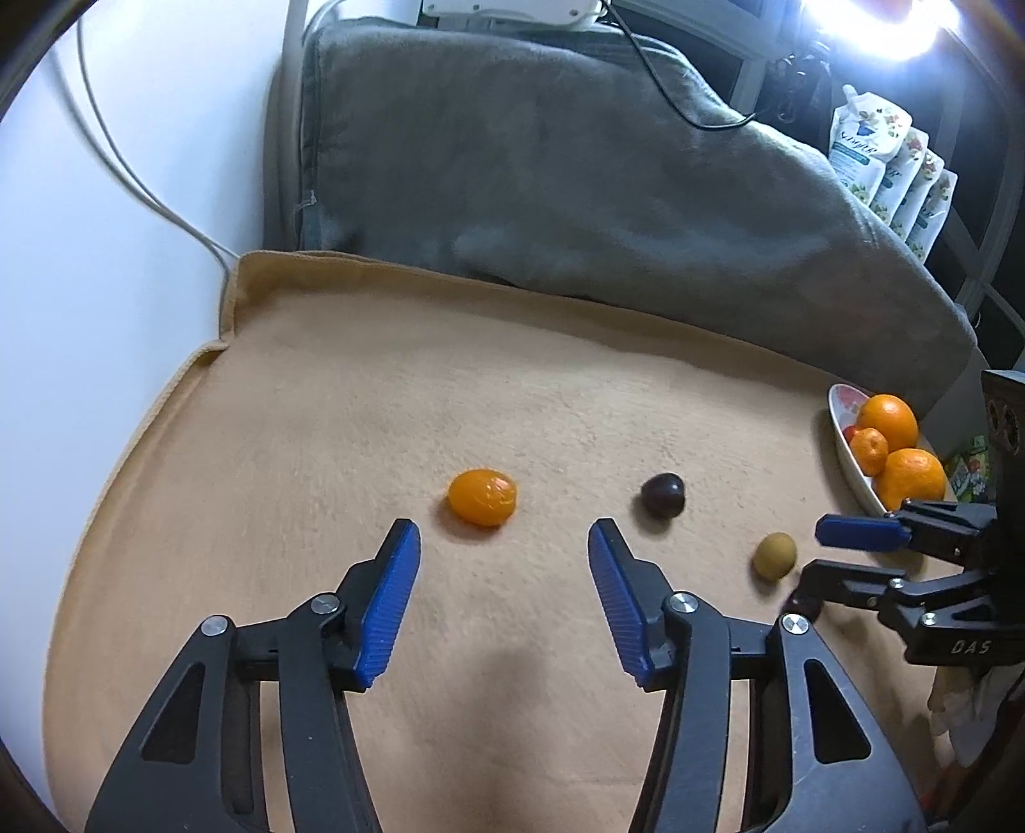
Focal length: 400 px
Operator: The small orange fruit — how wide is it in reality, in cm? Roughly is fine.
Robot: 3cm
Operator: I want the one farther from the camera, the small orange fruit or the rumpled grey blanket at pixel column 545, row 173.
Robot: the rumpled grey blanket
